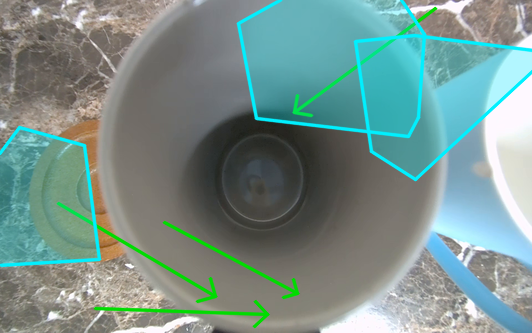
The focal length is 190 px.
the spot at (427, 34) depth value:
18.6 centimetres
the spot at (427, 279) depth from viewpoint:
16.3 centimetres
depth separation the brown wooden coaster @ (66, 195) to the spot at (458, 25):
3.3 centimetres
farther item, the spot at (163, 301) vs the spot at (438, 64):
The spot at (438, 64)
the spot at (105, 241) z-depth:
15.1 centimetres
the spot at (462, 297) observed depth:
16.2 centimetres
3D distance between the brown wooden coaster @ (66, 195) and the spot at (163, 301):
11.5 centimetres
